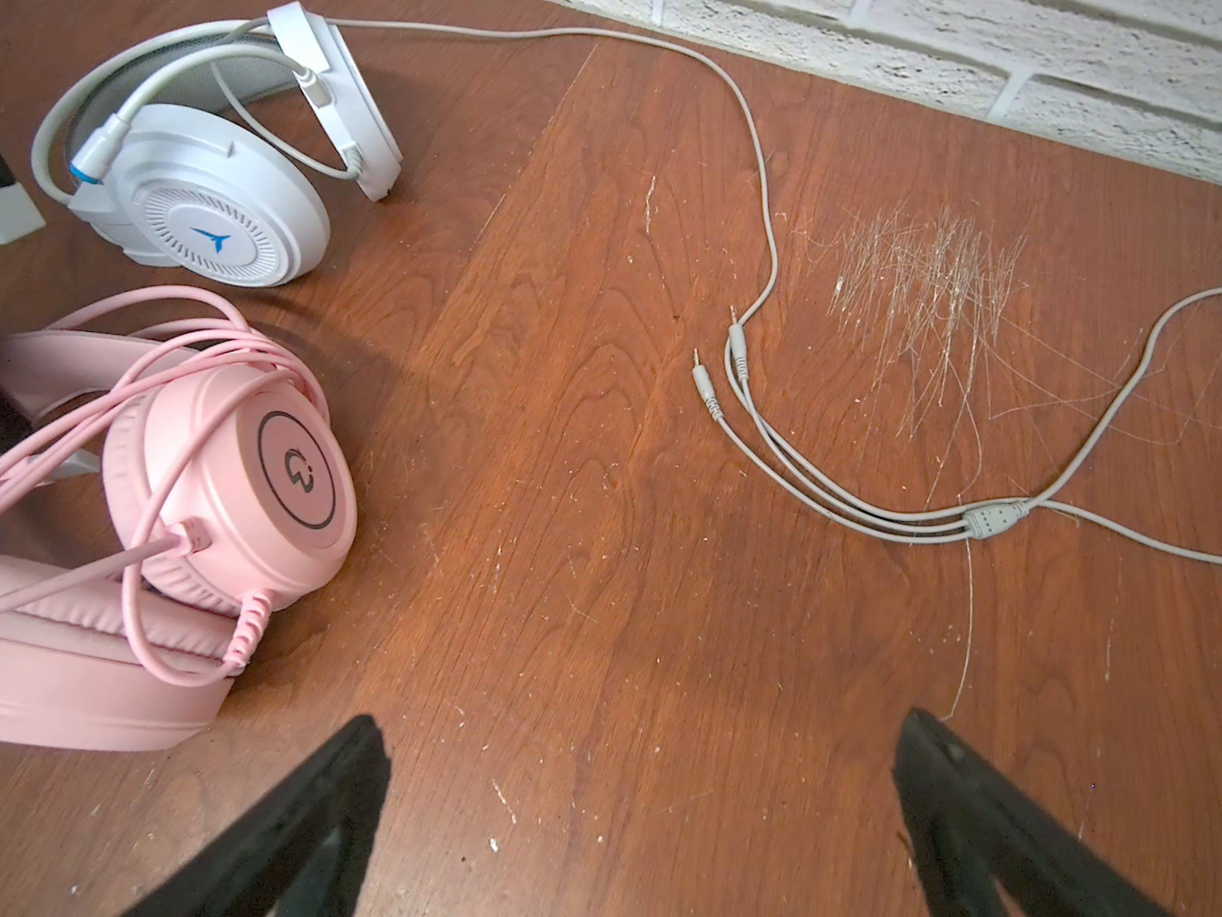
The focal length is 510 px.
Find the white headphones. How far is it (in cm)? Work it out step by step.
Position in the image: (191, 192)
Edges: (92, 225), (365, 84)
Span in the image = √((365 − 92)² + (225 − 84)²) = 307 px
Physical span ≈ 16.9 cm
Depth = focal length × physical span / span in the image = 510 × 16.9 / 307 = 28.1 cm
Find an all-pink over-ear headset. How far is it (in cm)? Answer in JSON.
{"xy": [74, 660], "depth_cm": 17.9}
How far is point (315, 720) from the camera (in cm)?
24.2
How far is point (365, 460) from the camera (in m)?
0.291
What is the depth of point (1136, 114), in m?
0.415
